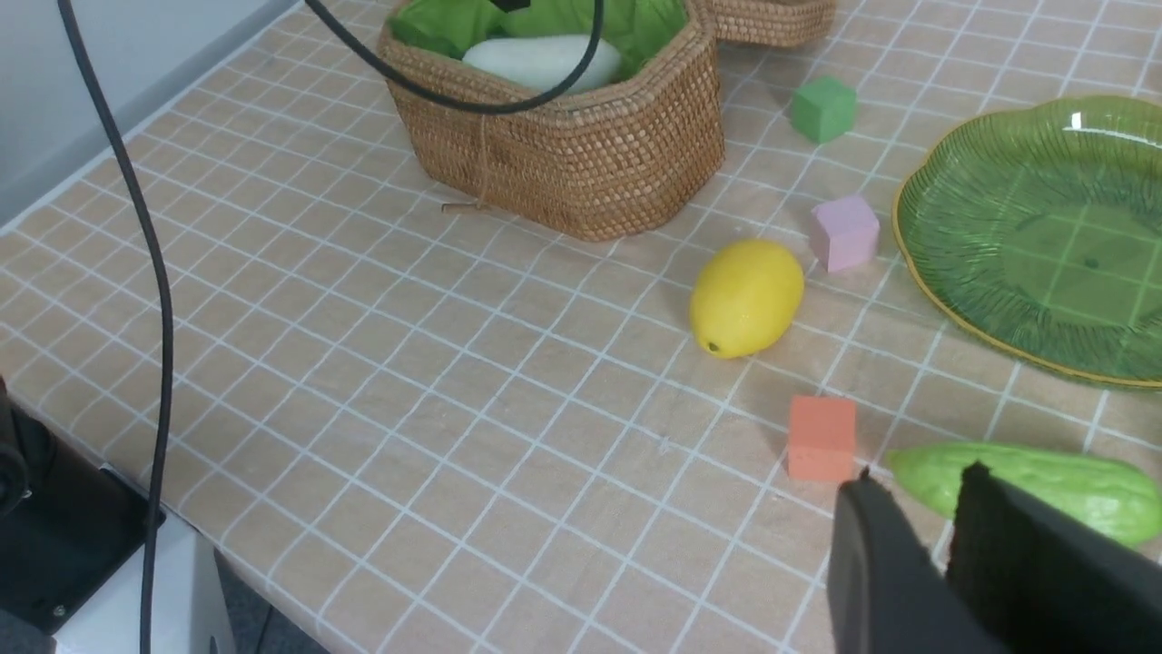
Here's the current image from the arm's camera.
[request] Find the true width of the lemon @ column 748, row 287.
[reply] ~6.5 cm
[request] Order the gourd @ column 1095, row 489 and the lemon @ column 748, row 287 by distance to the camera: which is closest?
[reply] the gourd
